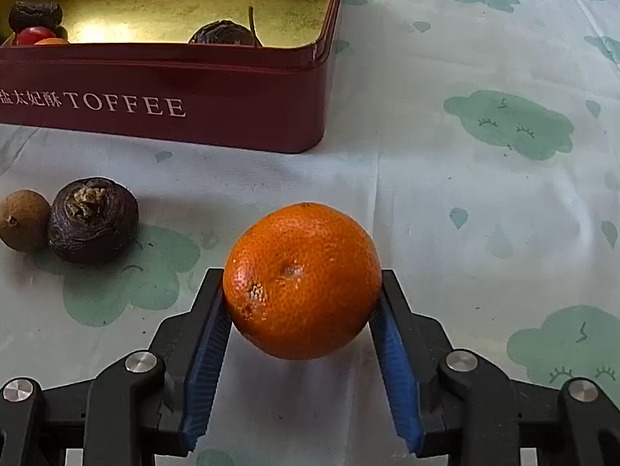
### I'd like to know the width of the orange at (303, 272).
3.8 cm.

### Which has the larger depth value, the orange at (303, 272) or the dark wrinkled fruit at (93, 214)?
The dark wrinkled fruit.

